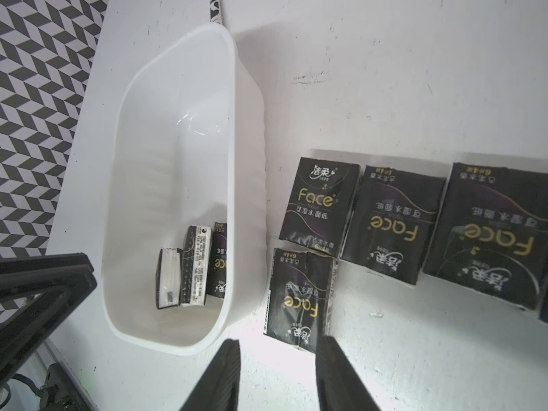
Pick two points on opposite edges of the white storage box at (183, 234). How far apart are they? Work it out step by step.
True size ≈ 23.7 cm
Opposite edges: (181, 38), (185, 354)
Size in pixels = √((185 - 181)² + (354 - 38)²) = 316 px
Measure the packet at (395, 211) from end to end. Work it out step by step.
True size ≈ 5.8 cm
Opposite edges: (378, 271), (407, 172)
Size in pixels = √((407 - 378)² + (271 - 172)²) = 103 px
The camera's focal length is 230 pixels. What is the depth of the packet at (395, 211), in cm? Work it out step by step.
Depth = focal length × true size / size in pixels = 230 × 5.8 / 103 = 13.0 cm
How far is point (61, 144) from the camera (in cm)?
48.6
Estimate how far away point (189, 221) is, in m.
0.25
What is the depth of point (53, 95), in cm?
46.0
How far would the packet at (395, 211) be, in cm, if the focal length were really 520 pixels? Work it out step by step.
Depth = focal length × true size / size in pixels = 520 × 5.8 / 103 = 29.3 cm
